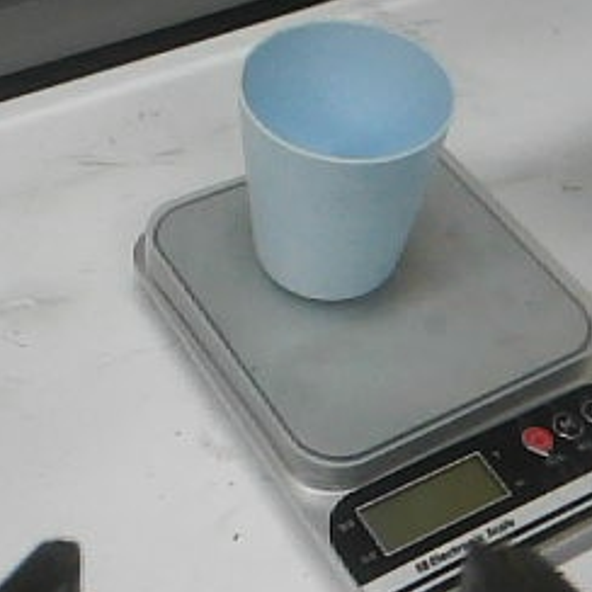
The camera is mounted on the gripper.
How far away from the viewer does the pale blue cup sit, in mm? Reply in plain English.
The estimated depth of the pale blue cup from the camera is 441 millimetres.
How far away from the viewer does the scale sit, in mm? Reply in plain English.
The estimated depth of the scale from the camera is 428 millimetres.
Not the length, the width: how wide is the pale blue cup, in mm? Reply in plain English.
Measured across, the pale blue cup comes to 64 millimetres.
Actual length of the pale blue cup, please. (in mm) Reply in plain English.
In real life, the pale blue cup is about 99 millimetres long.
